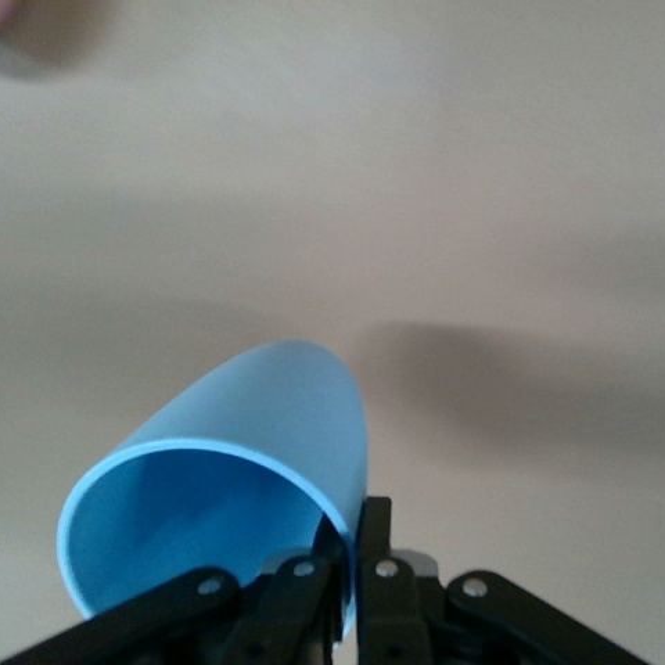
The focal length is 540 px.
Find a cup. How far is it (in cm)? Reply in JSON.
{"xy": [229, 481], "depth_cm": 18.8}
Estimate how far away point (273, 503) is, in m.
0.187
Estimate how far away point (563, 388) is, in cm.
30.9
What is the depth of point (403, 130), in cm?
27.9
